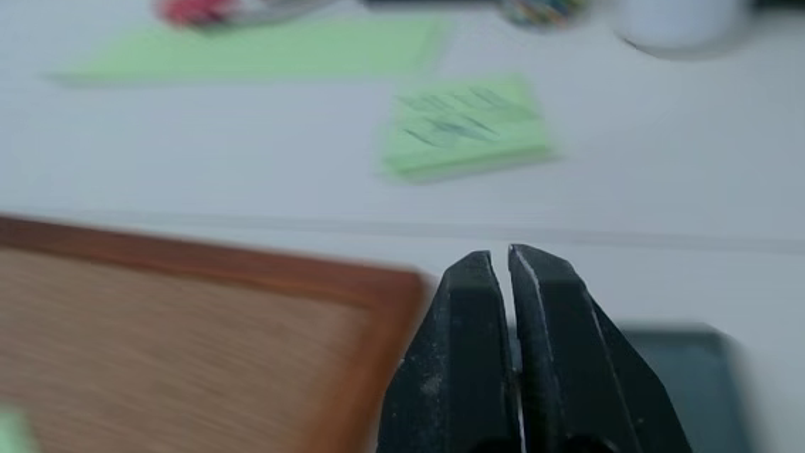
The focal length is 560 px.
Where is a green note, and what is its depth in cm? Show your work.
Pixel: (452, 127)
Edge pixels: (386, 138), (538, 113)
Span in pixels = sqrt((538 - 386)**2 + (138 - 113)**2) = 154 px
Actual span ~ 8.6 cm
Distance from the camera = focal length * actual span / span in pixels = 560 * 8.6 / 154 = 31.3 cm
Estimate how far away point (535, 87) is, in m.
0.337
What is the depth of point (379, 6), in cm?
47.3
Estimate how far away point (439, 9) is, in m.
0.454
